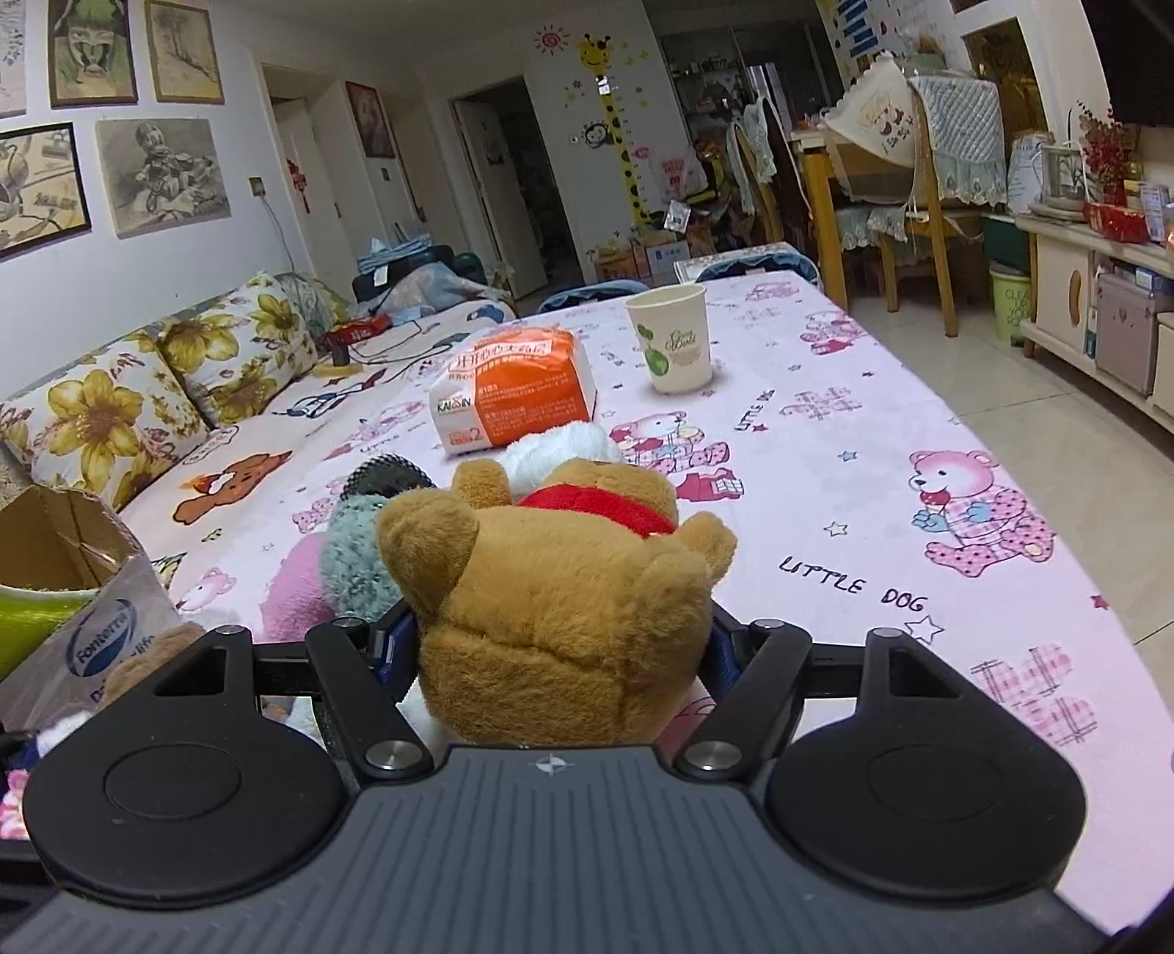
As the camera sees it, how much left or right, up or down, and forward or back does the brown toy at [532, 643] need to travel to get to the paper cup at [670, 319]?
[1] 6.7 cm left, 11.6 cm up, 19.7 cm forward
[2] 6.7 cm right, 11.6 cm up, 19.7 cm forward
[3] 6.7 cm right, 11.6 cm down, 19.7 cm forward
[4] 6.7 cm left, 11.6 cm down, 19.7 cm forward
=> [2]
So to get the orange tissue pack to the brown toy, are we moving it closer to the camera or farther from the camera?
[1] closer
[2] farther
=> [1]
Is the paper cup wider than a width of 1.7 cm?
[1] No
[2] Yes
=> [2]
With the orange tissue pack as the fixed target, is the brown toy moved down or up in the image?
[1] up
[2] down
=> [1]
